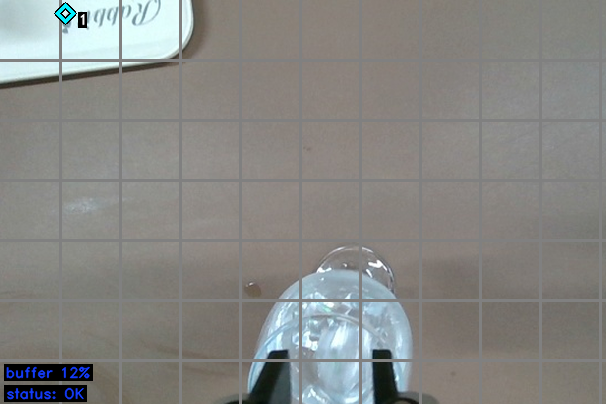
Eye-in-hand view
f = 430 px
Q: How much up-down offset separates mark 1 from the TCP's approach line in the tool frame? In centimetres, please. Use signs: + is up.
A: +20.8
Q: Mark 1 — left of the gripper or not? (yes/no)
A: Yes.
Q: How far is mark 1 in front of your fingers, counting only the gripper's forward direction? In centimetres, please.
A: 23.1
